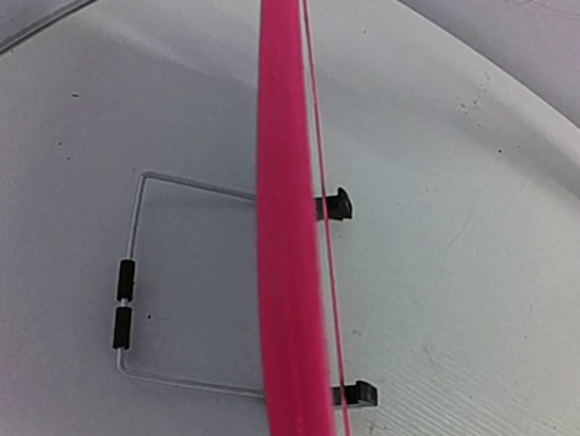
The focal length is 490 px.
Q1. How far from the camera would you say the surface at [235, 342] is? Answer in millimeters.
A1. ~325 millimeters.

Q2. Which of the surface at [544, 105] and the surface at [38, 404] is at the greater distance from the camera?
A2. The surface at [544, 105].

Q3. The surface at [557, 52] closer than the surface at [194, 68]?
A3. No.

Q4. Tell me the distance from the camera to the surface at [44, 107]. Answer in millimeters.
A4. ~388 millimeters.

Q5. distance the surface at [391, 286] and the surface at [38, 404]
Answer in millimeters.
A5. ~276 millimeters.

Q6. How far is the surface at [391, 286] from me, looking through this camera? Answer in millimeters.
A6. ~388 millimeters.

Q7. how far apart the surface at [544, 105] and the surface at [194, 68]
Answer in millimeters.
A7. ~500 millimeters.

